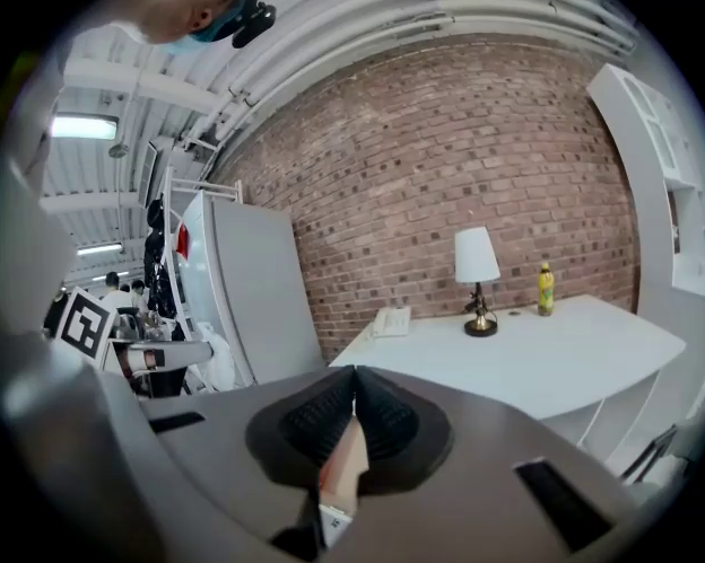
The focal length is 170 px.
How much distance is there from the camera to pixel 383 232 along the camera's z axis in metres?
0.858

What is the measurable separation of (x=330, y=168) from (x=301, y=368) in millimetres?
1202

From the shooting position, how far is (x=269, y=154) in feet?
3.623

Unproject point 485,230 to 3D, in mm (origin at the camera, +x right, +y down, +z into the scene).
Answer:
(447, -173, 473)

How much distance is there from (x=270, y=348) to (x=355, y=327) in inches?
19.57

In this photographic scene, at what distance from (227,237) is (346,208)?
62.2cm

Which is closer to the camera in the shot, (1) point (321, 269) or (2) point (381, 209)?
(2) point (381, 209)

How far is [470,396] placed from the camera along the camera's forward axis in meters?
0.058

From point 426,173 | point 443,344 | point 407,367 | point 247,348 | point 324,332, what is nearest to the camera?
point 407,367

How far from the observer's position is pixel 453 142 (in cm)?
62.6

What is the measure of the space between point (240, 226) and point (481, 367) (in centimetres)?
106.3

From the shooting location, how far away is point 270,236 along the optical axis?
2.808 feet

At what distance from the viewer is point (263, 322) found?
752 millimetres

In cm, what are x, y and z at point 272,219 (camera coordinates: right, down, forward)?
(-44.9, -34.9, 88.0)

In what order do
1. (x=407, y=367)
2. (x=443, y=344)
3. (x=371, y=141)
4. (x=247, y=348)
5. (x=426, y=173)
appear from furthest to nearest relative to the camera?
(x=371, y=141) → (x=426, y=173) → (x=247, y=348) → (x=443, y=344) → (x=407, y=367)

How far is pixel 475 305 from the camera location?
1.848 ft

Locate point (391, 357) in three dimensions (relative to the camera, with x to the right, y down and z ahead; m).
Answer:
(0.138, 0.271, 0.568)

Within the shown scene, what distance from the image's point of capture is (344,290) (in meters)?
1.013

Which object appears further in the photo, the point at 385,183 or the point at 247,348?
the point at 385,183

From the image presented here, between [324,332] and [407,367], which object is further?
[324,332]

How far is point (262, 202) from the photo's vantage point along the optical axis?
3.922ft

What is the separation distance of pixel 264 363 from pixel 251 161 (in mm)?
1602

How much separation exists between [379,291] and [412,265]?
231 millimetres
